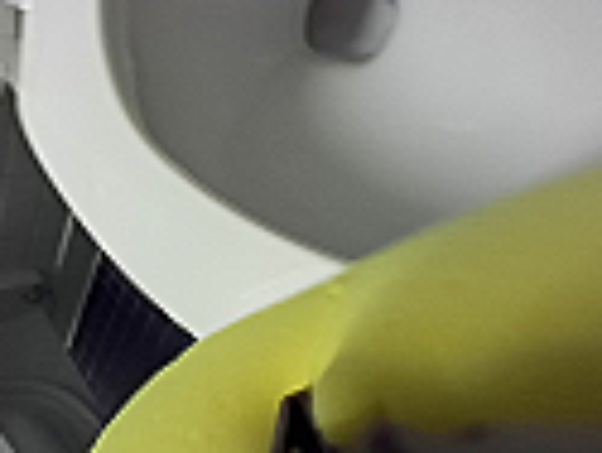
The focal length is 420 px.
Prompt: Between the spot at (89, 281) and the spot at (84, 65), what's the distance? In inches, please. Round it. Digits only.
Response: 38

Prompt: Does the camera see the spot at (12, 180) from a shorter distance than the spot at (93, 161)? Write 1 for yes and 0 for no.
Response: 0

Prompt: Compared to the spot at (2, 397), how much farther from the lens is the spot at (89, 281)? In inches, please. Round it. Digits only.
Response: 12

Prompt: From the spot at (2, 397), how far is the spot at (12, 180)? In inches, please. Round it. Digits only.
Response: 17

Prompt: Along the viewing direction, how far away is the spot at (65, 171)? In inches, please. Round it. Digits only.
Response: 11

